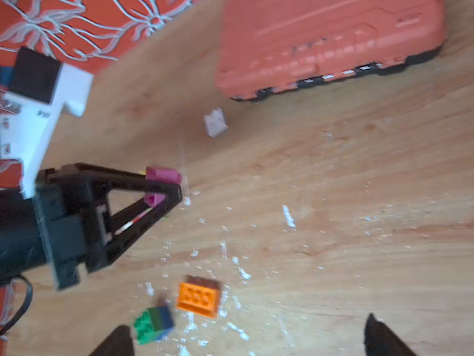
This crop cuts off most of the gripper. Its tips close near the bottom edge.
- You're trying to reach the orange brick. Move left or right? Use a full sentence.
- Compared with the jaws, the orange brick is off to the left.
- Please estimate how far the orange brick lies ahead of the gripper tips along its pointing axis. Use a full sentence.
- Measured along the approach axis, the fingertips are short of the orange brick by 21.8cm.
